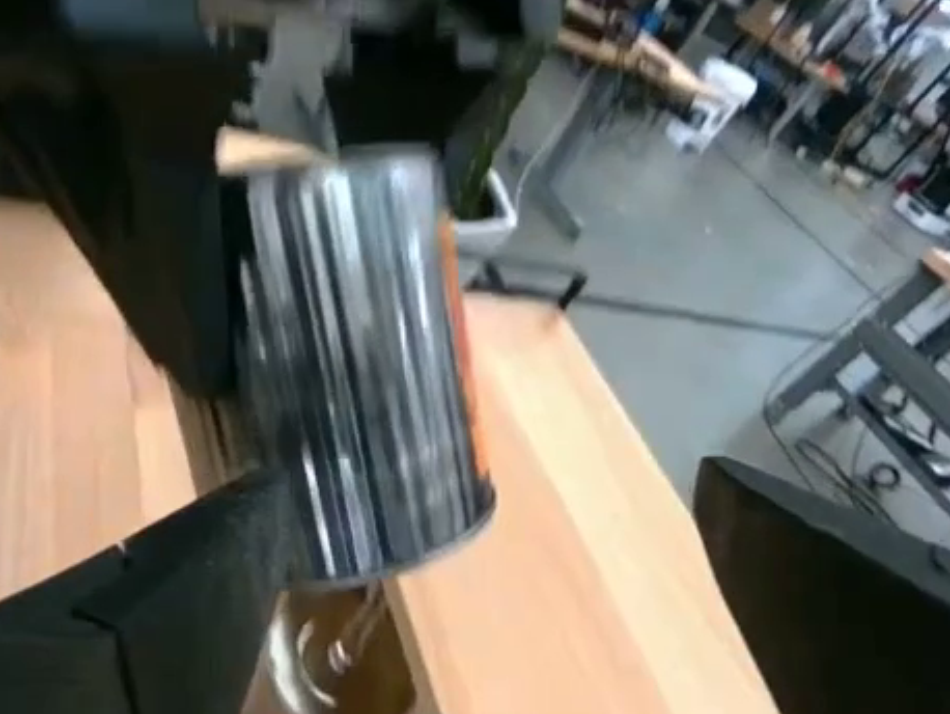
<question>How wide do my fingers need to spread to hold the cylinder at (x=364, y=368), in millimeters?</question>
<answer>About 49 mm, judging by the image.</answer>
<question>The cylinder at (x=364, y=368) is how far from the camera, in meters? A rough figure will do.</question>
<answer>Its depth is about 0.14 m.</answer>
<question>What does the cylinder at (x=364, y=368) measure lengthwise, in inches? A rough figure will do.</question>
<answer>Somewhere around 3 in.</answer>
